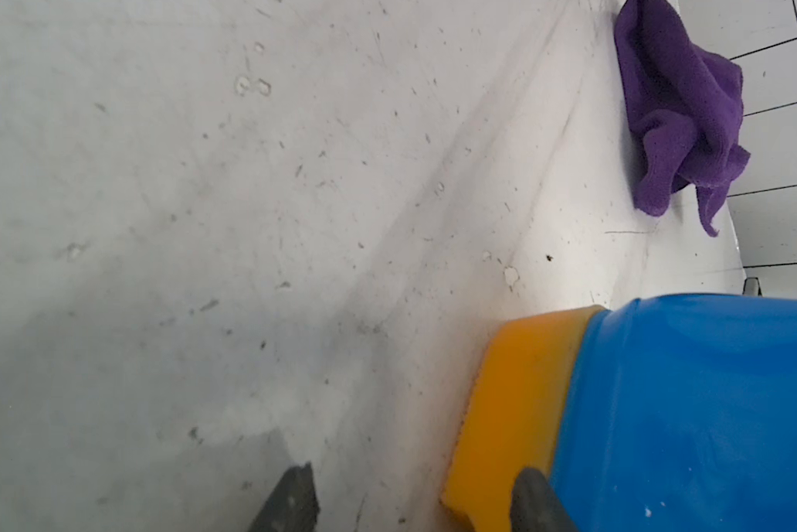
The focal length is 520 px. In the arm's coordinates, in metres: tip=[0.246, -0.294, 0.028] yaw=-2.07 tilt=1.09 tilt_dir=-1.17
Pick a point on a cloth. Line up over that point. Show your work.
Cloth: at (674, 107)
Where the gripper would land: (345, 480)
Error right in the image ≈ 0.242 m
Error up in the image ≈ 0.154 m
Image right, in the arm's axes = (cos(yaw), sin(yaw)) = (cos(-2.07), sin(-2.07)) = (-0.479, -0.878)
Image up, in the arm's axes = (-sin(yaw), cos(yaw)) = (0.878, -0.479)
Move = error right × image right + error up × image up = 0.242 × (-0.479, -0.878) + 0.154 × (0.878, -0.479) = (0.019, -0.286) m
Goal = tip + move = (0.246, -0.294) + (0.019, -0.286) = (0.265, -0.580) m
Length of the move = √(0.019² + (-0.286)²) = 0.287 m
Lined up already (within 0.02 m)? 0.287 ≥ 0.02, so no
